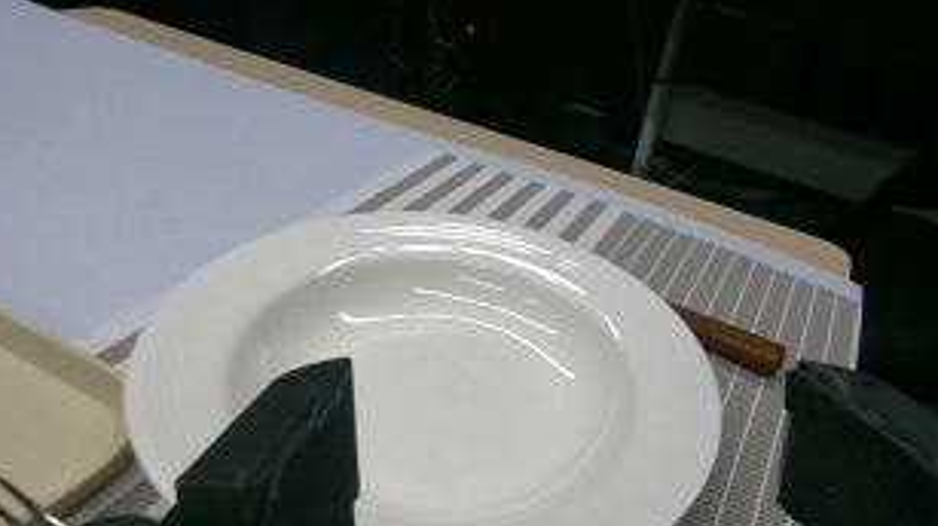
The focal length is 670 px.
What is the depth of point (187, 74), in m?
0.534
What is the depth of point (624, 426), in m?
0.243
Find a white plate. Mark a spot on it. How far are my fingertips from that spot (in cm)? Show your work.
Where the fingertips would meet: at (563, 411), depth: about 11.2 cm
White plate: at (539, 399), depth: about 27.1 cm
Ahead = object depth - fingertip depth = 27.1 - 11.2 = 15.9 cm
Right of the fingertips: about 0.3 cm
Down from the fingertips: about 0.7 cm
Total distance = sqrt(ahead^2 + right^2 + down^2) = sqrt(15.9^2 + 0.3^2 + 0.7^2) = 15.9 cm
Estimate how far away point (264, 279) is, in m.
0.275
